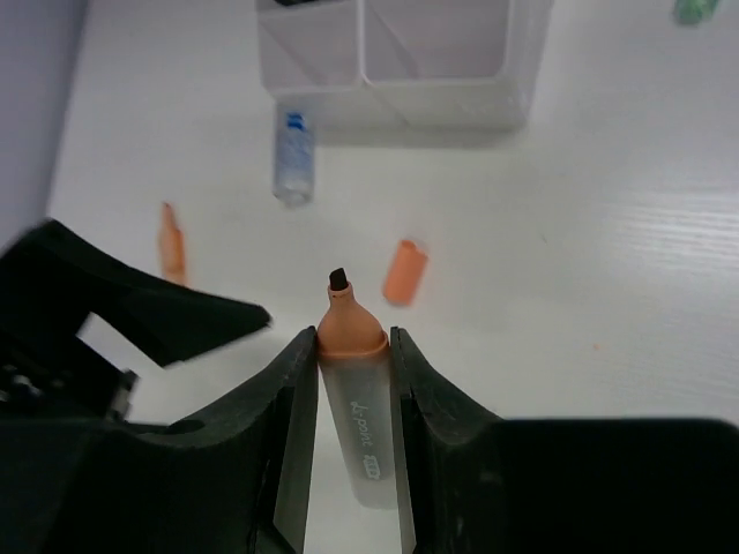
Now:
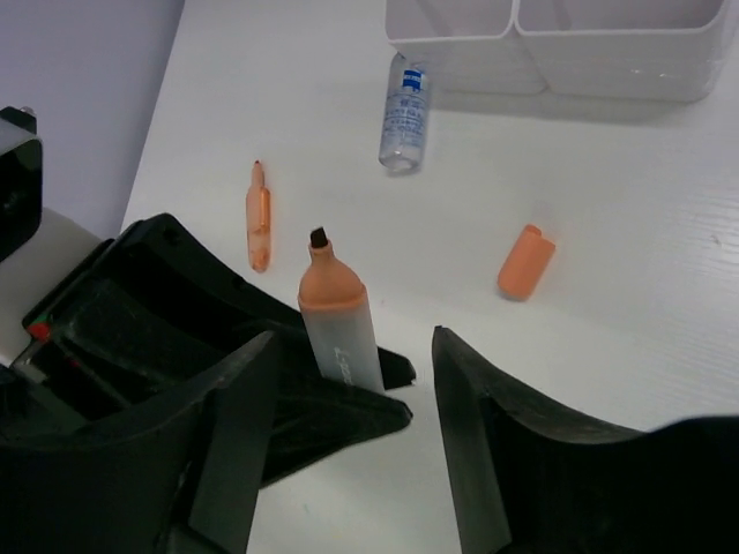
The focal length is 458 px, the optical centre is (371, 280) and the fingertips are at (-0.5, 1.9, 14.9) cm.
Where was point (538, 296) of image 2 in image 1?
[419, 300]
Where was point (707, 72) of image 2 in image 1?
[516, 105]
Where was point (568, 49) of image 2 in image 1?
[410, 95]
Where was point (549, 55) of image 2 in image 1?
[398, 99]
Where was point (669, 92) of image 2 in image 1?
[496, 122]
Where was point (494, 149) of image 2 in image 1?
[372, 177]
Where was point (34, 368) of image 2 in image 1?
out of view
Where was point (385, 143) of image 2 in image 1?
[278, 180]
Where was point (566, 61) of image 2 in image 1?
[412, 103]
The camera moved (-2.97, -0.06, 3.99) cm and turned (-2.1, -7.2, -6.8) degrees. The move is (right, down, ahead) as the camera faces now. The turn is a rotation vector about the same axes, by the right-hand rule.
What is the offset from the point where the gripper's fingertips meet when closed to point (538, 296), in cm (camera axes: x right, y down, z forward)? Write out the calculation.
In image 1: (419, 300)
Lens distortion: small
With the camera's turn undone = (419, 300) rotated by (2.1, 7.2, 6.8) degrees = (476, 293)
Parallax in x = 476 - 538 = -62 px
Pixels from centre = 476 - 371 = 105 px
Depth = (focal length · move right - pixels from centre · move ahead) / parallax = (458 · (-2.97) - 105 · 3.99) / (-62) = (-1360.26 - 418.95) / (-62) = -1779.21 / (-62) = 28.7 cm
Right of the camera = (x - centre x) · depth / focal length = (538 - 371) · 28.7 / 458 = 10.5 cm
Down from the camera = (y - centre y) · depth / focal length = (296 - 280) · 28.7 / 458 = 1.0 cm
Offset = (right, down, depth) - fingertips = (10.5, 1.0, 28.7) - (-0.5, 1.9, 14.9) = (11.0, -0.9, 13.8) cm
If I closed now, would that point be between the fingertips? no
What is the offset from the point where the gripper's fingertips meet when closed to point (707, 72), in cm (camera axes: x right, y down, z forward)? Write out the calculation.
In image 1: (516, 105)
Lens distortion: small
With the camera's turn undone = (516, 105) rotated by (2.1, 7.2, 6.8) degrees = (608, 99)
Parallax in x = 608 - 707 = -99 px
Pixels from centre = 608 - 371 = 237 px
Depth = (focal length · move right - pixels from centre · move ahead) / parallax = (458 · (-2.97) - 237 · 3.99) / (-99) = (-1360.26 - 945.63) / (-99) = -2305.89 / (-99) = 23.3 cm
Right of the camera ≈ 17.3 cm
Down from the camera ≈ -10.8 cm
Offset = (right, down, depth) - fingertips = (17.3, -10.8, 23.3) - (-0.5, 1.9, 14.9) = (17.8, -12.7, 8.4) cm
If I closed now, would that point be between the fingertips? no
